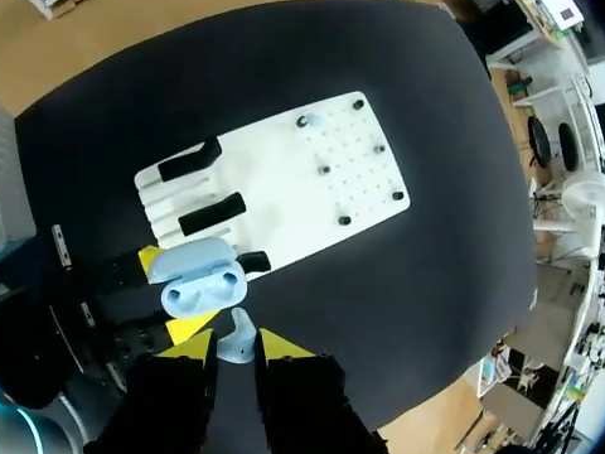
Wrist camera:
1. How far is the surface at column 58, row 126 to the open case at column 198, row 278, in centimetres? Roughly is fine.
Just about 32cm.
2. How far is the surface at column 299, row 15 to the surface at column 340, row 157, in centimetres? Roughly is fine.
Just about 22cm.
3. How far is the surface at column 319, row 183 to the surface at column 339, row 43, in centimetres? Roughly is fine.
Just about 21cm.
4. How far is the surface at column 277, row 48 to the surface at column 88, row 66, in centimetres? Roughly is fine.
Just about 28cm.
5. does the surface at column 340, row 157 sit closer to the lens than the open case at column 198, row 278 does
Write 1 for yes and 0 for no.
0
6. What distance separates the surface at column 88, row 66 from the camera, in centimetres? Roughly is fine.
Maybe 24cm.
